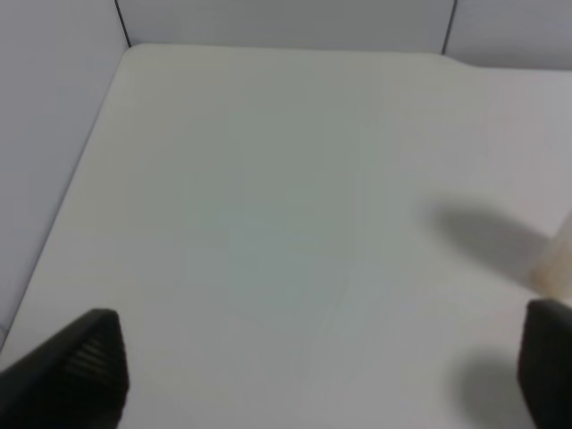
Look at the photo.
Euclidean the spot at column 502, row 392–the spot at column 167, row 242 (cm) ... 30
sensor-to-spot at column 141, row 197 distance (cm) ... 54
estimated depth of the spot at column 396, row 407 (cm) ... 39
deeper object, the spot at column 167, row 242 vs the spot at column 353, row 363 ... spot at column 167, row 242
